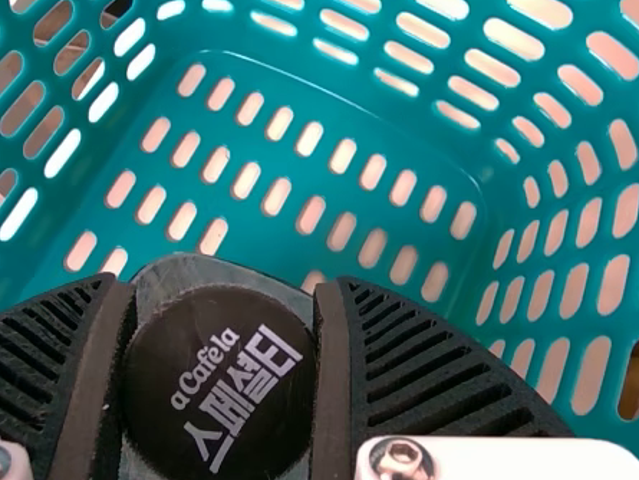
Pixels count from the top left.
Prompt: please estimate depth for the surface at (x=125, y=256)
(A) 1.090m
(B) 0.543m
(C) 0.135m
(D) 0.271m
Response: D

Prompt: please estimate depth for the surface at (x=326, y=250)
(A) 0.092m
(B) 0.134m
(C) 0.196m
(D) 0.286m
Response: D

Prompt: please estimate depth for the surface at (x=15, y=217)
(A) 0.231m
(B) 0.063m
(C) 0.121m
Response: A

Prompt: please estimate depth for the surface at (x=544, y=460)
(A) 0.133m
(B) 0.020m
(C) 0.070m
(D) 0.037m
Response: C

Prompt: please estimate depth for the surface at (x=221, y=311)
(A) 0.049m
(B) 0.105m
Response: B

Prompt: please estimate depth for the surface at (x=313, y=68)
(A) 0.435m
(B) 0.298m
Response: B

